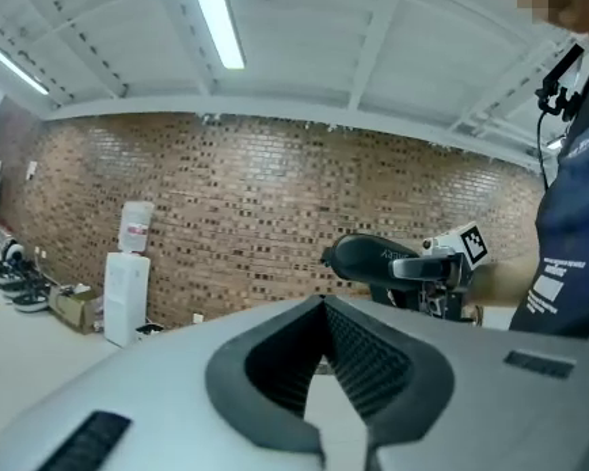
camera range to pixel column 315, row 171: 1.89 metres
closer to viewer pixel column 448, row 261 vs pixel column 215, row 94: pixel column 448, row 261
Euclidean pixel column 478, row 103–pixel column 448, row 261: 2.20 metres
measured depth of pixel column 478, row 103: 1.23 metres
